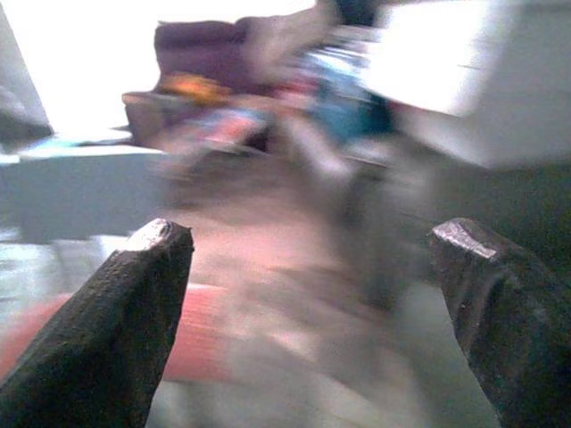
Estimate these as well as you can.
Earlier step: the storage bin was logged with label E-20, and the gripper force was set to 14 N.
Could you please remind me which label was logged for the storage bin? Label E-20
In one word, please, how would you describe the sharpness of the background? Blurry
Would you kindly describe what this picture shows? A motion-blurred indoor scene shows two dark gripper fingers in the foreground, with a dark purple seat, some colourful items and pale furniture-like shapes beyond them.
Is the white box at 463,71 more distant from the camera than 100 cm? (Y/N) N
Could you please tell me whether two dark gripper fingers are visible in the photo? Yes, they are.
